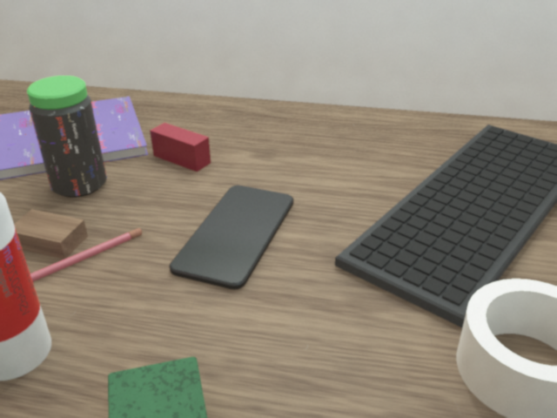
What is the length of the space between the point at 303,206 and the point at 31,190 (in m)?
0.316

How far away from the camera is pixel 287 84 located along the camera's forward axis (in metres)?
1.015

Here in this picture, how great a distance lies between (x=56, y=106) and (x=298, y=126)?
330mm

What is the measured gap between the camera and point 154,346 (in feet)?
1.567

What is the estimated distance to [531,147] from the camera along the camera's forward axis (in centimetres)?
71.6

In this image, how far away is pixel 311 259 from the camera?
567 mm

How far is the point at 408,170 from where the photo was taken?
2.318ft

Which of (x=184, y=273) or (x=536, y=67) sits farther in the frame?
(x=536, y=67)

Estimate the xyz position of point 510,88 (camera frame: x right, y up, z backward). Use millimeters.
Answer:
(376, 195, -943)

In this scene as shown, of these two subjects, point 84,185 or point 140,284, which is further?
point 84,185

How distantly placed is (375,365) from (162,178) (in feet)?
1.169

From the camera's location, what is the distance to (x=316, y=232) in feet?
1.984

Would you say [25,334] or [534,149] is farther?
[534,149]

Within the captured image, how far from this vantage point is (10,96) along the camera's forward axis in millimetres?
900

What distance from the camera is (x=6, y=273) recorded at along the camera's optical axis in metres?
0.408

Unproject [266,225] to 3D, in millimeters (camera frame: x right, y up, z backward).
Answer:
(-12, -17, -601)

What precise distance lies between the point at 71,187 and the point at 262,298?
0.885 ft
